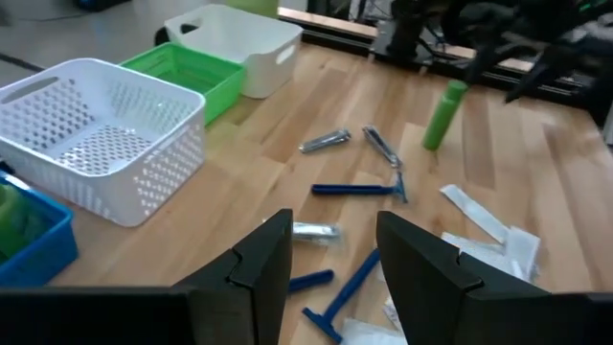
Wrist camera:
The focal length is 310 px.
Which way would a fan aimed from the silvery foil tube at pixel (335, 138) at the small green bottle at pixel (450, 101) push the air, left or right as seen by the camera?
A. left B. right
B.
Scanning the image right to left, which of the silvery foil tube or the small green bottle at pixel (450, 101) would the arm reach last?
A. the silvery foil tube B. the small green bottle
A.
